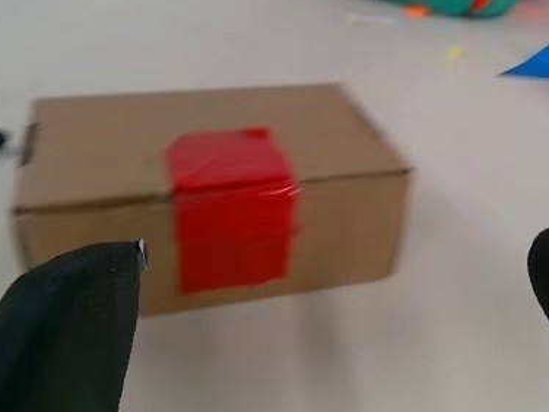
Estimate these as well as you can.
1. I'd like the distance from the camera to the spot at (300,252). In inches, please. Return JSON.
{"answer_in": 9.0}
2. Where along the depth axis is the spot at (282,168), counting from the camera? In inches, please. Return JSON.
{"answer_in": 8.5}
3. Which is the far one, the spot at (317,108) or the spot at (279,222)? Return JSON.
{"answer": "spot at (317,108)"}
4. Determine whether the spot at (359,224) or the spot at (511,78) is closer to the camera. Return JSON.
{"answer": "spot at (359,224)"}
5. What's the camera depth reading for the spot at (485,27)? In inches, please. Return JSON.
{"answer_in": 24.1}
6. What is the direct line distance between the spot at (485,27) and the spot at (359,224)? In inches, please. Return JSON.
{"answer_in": 18.8}
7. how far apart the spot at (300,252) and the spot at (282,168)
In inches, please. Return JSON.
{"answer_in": 1.4}
